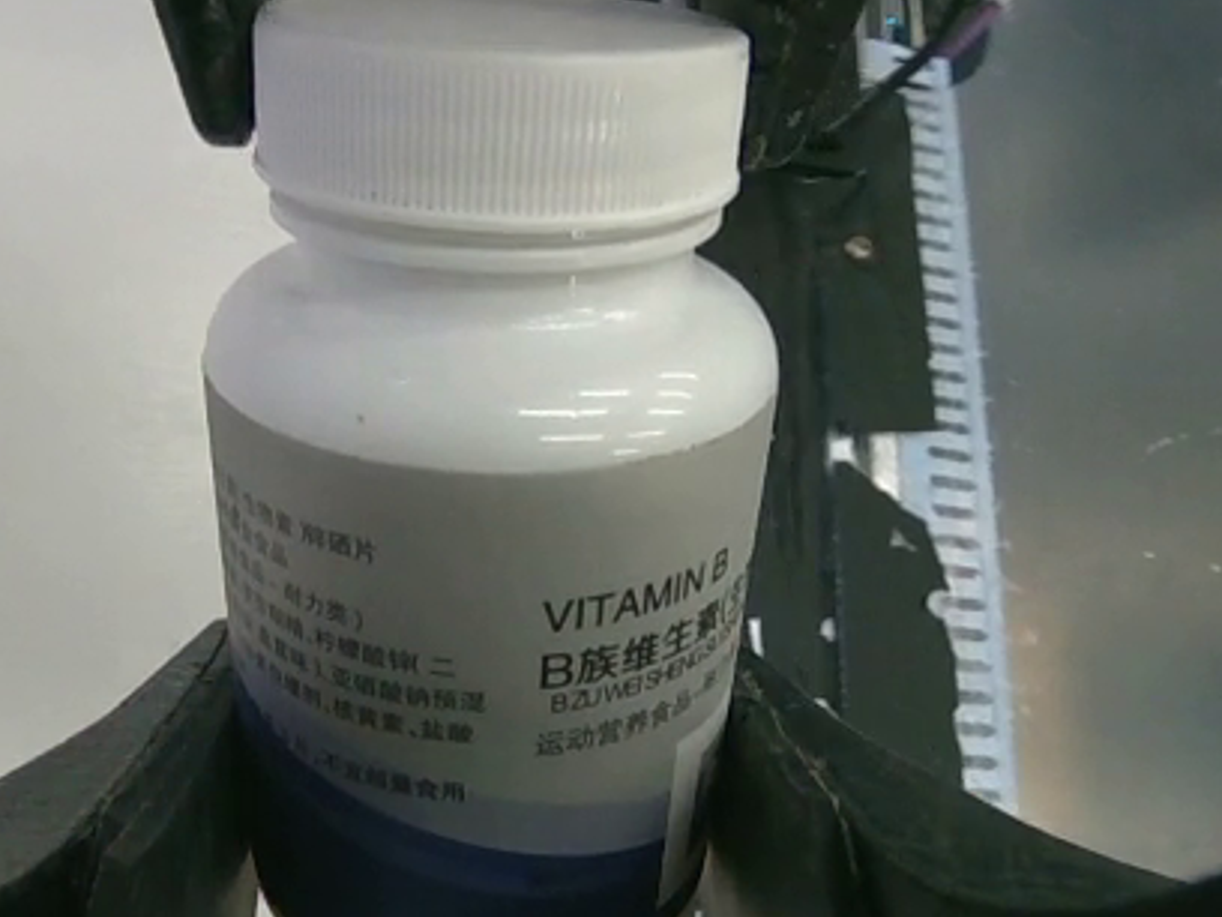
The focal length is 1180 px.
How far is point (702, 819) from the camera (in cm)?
11.9
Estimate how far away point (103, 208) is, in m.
0.368
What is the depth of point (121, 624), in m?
0.333
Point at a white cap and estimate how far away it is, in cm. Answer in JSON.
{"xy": [495, 85], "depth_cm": 7.8}
